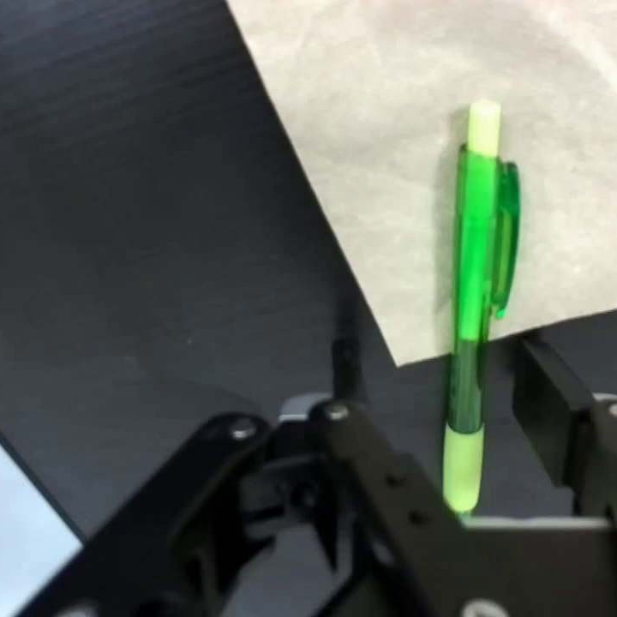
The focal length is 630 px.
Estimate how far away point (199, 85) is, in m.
0.129
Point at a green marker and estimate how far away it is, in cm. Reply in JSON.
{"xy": [487, 191], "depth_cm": 12.9}
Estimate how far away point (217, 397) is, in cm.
17.7
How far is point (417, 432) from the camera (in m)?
0.179
